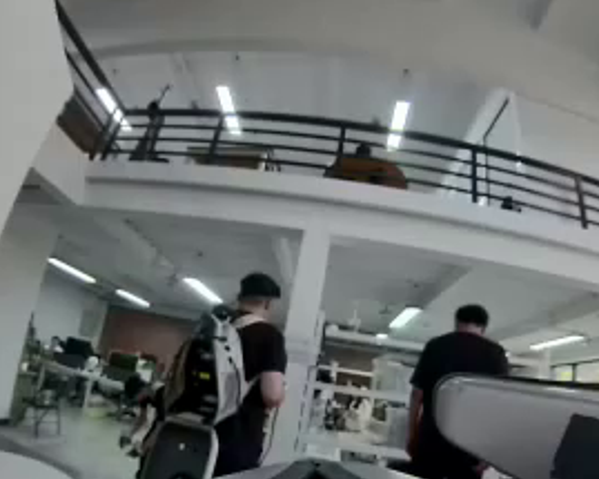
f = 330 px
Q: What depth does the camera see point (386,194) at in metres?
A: 2.70
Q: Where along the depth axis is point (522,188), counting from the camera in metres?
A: 3.26
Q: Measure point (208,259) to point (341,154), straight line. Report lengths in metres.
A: 2.45
